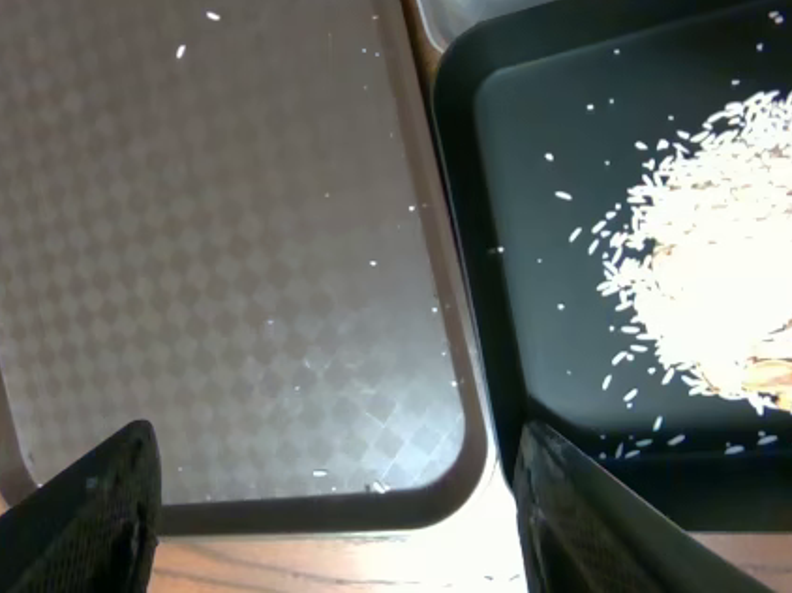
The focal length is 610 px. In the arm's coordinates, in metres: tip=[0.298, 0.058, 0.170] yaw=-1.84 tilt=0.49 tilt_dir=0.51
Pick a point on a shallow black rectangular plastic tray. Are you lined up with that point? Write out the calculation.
Shallow black rectangular plastic tray: at (601, 70)
Spot straight below the gripper: (471, 306)
Gap right in the image ≈ 0.046 m
Gap up in the image ≈ 0.094 m
Image right, in the arm's axes = (cos(yaw), sin(yaw)) = (cos(-1.84), sin(-1.84)) = (-0.266, -0.964)
Image up, in the arm's axes = (-sin(yaw), cos(yaw)) = (0.964, -0.266)
Move = gap right × image right + gap up × image up = 0.046 × (-0.266, -0.964) + 0.094 × (0.964, -0.266) = (0.078, -0.069) m
New position = tip + move = (0.298, 0.058) + (0.078, -0.069) = (0.376, -0.011) m
Length of the move = √(0.078² + (-0.069)²) = 0.104 m
Lined up (within 0.02 m)? 0.104 ≥ 0.02, so no
